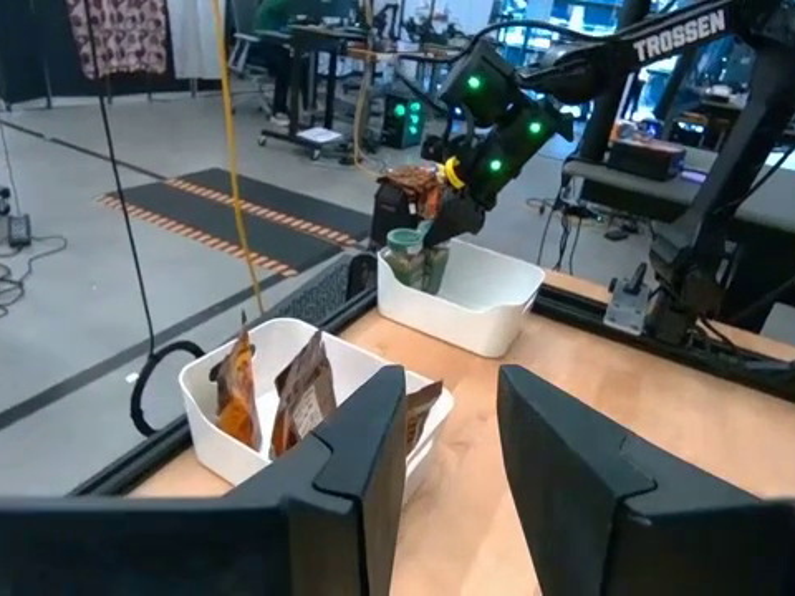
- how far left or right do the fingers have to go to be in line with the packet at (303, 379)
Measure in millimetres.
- The left/right gap between the gripper fingers and the packet at (303, 379) measures 78 mm left.
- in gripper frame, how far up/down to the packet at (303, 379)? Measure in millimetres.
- The gripper's vertical error to the packet at (303, 379), expressed in its own frame, is 126 mm down.
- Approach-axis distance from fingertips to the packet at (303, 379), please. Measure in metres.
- Only counting the approach direction, the packet at (303, 379) is forward of the fingertip plane by 0.245 m.
